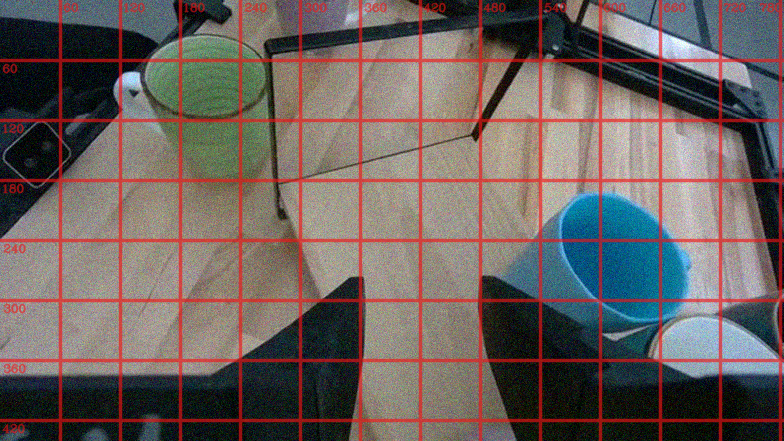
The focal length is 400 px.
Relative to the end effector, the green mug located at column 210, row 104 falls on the left.
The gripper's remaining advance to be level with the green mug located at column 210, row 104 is 25 centimeters.
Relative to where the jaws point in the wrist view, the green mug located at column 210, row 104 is 3 centimeters up.
